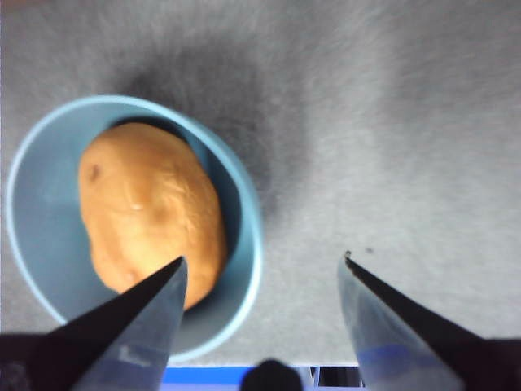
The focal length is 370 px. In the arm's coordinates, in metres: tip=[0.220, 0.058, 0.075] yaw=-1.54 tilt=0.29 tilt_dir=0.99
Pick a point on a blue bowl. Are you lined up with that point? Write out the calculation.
Blue bowl: at (47, 234)
Going straight down, the gripper lands at: (298, 215)
Offset right in the picture ≈ -0.118 m
Offset up in the picture ≈ -0.005 m
Picture right, in the arm's axes = (cos(yaw), sin(yaw)) = (cos(-1.54), sin(-1.54)) = (0.031, -1.000)
Picture up, in the arm's axes = (-sin(yaw), cos(yaw)) = (1.000, 0.031)
Move = offset right * picture right + offset up * picture up = -0.118 * (0.031, -1.000) + (-0.005) * (1.000, 0.031) = (-0.009, 0.118) m
Goal = tip + move = (0.220, 0.058) + (-0.009, 0.118) = (0.211, 0.176) m
Length of the move = sqrt((-0.009)^2 + 0.118^2) = 0.118 m
Lined up (within 0.02 m)? 0.118 >= 0.02, so no
